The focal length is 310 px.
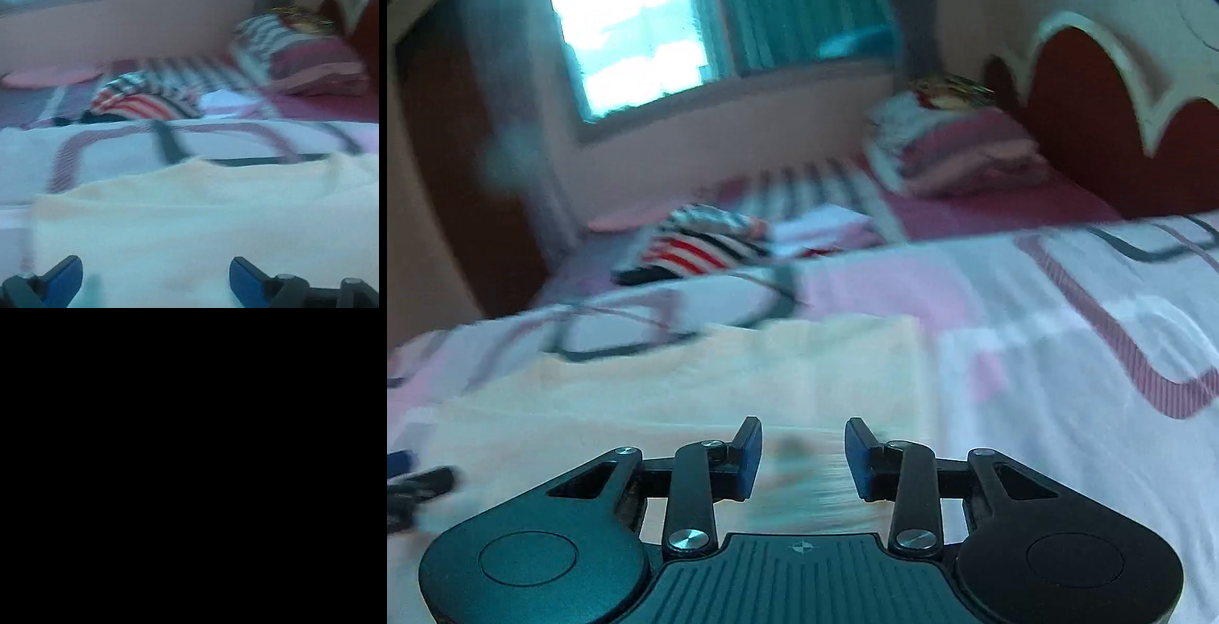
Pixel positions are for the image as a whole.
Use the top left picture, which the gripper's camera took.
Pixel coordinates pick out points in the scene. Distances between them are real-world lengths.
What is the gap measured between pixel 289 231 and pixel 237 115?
0.782 meters

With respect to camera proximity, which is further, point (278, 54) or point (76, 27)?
point (76, 27)

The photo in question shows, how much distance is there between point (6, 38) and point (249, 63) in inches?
53.27

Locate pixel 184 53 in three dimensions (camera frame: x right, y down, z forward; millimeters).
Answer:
(-25, -602, 1786)

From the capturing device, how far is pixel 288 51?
1245 millimetres

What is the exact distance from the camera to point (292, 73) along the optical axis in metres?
1.239

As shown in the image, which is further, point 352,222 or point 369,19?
point 369,19

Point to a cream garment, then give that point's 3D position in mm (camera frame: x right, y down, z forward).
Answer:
[207, 218], at (14, 48, 227)

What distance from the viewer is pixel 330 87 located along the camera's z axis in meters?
1.243

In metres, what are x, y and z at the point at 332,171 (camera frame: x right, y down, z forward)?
(0.146, 0.014, 0.289)

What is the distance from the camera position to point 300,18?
135.8cm

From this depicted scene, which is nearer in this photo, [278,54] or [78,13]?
[278,54]

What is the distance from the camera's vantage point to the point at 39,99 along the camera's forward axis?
1.204m

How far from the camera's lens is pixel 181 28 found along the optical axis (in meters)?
1.713

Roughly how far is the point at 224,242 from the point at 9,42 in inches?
71.18

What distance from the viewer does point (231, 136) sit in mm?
346

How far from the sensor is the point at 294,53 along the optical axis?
1232 mm

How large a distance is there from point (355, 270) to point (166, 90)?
2.266 feet
